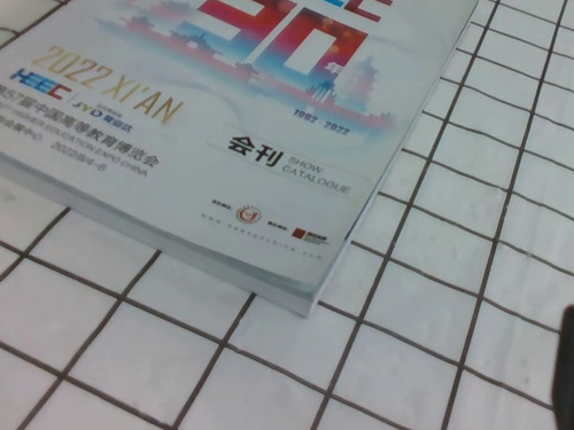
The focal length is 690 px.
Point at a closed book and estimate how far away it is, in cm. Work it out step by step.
Location: (232, 75)
Edges: (67, 6), (394, 159)
Span in pixels = √((394 − 67)² + (159 − 6)²) = 361 px
Physical span ≈ 20.7 cm
Distance = focal length × physical span ÷ span in pixels = 690 × 20.7 ÷ 361 = 39.6 cm
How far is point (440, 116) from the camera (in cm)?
41.6
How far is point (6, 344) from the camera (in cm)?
27.3
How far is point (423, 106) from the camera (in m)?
0.41
